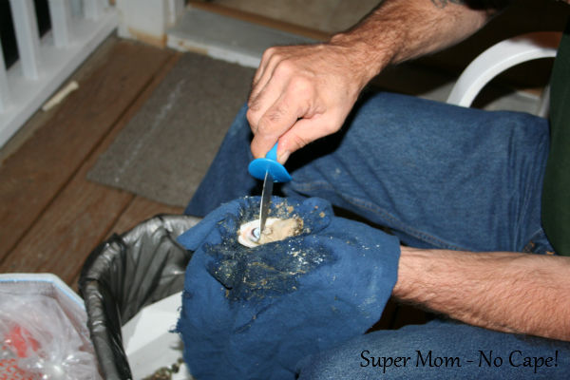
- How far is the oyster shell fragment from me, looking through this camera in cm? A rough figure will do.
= 94
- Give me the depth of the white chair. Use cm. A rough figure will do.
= 116
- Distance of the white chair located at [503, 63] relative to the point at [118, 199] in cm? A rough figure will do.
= 75
